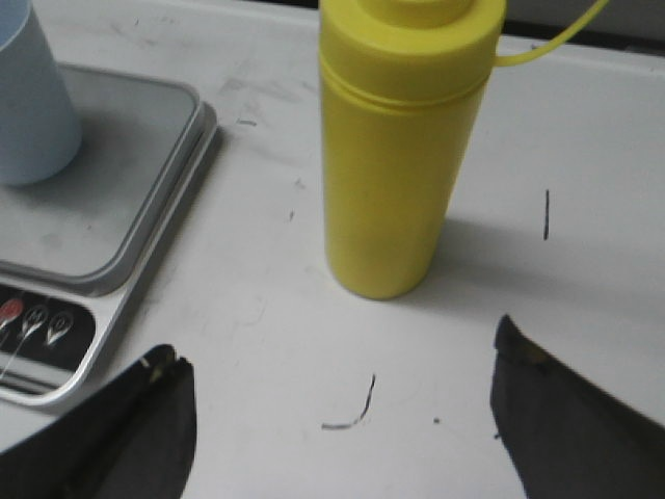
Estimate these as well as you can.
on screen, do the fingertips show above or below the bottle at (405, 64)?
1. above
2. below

2.

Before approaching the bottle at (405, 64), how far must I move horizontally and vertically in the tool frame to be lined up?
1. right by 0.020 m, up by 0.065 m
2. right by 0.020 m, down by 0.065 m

1.

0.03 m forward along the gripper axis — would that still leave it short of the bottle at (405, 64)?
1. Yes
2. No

1.

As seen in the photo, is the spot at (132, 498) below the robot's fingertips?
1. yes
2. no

1.

